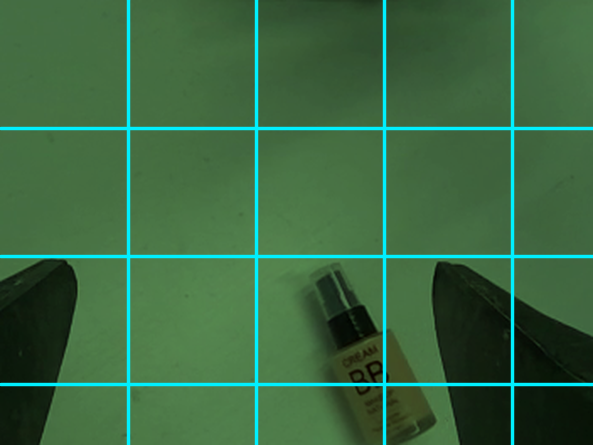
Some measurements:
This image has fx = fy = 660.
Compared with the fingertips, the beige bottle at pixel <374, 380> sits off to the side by 2.2in right.
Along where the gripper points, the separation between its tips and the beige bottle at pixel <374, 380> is 2.3in.
